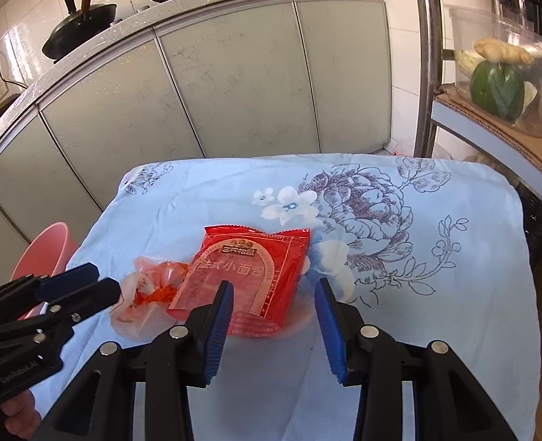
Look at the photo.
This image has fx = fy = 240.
Give me the range from the camera to the point at (170, 101).
Answer:
570 millimetres
Work out how far the point at (354, 158) is from the camera's viewpoint.
Answer:
236 millimetres
How much further from the lens than the point at (239, 306) is the point at (229, 105)?
Answer:
493 millimetres
distance from camera to the point at (254, 144)?
Answer:
763 millimetres
From where the camera is, is the point at (325, 425) the more distant one compared to the point at (137, 277)? Reply YES or NO.
Answer:
NO
What is the direct line distance between the point at (137, 277) and the point at (254, 144)?
Answer:
669 millimetres
